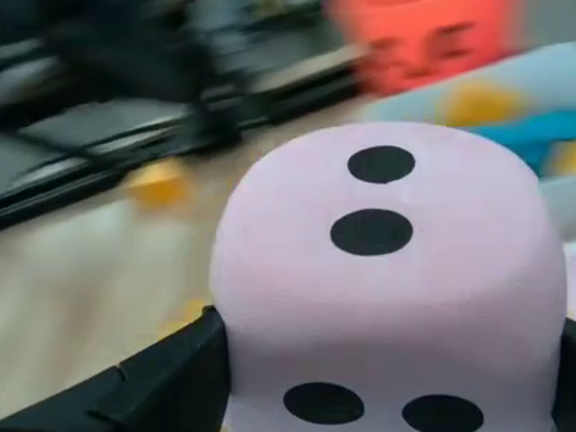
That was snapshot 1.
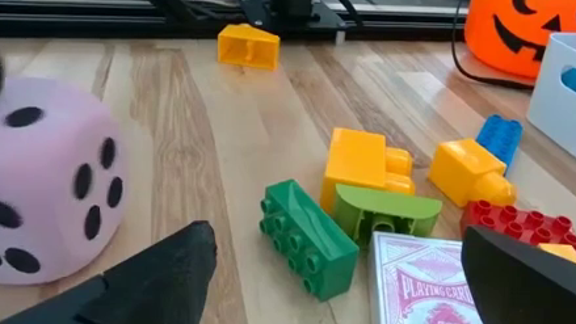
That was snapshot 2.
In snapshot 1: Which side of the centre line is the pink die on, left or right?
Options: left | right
right
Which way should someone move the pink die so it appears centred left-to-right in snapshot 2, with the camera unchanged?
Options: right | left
right
